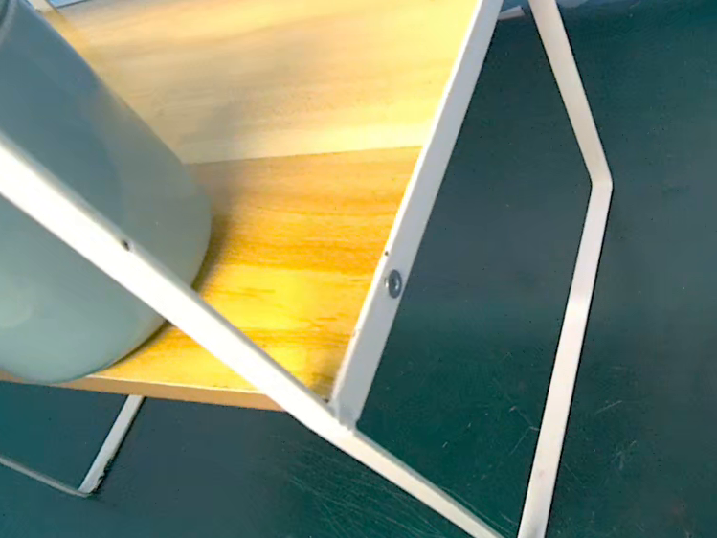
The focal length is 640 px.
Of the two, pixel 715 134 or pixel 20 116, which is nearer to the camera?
pixel 20 116

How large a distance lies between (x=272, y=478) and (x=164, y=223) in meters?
0.205

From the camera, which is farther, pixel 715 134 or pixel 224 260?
pixel 715 134

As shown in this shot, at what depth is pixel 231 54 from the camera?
1.000 feet

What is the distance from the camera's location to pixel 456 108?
0.219 meters

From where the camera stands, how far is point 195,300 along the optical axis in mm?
142

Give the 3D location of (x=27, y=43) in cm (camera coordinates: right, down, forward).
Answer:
(-7.5, -4.9, 18.3)

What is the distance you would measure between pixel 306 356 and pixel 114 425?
0.327 metres

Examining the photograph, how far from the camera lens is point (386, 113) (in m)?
0.227

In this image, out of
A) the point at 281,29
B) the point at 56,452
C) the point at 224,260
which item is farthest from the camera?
the point at 56,452

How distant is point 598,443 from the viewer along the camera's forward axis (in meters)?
0.283

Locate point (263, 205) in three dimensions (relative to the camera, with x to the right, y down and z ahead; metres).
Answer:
(-0.028, -0.019, 0.231)

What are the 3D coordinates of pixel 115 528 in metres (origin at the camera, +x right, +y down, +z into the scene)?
(-0.136, 0.144, 0.410)

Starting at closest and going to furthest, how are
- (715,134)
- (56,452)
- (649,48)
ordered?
(715,134) → (649,48) → (56,452)

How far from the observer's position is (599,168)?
361 mm

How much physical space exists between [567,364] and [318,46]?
0.586ft

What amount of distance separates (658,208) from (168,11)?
0.890 ft

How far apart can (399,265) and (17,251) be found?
3.75 inches

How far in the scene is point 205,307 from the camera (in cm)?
14.3

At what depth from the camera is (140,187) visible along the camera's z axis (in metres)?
0.203

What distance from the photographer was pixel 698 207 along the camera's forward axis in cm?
32.9

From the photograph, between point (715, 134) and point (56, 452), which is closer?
point (715, 134)

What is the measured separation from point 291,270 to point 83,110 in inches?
2.49
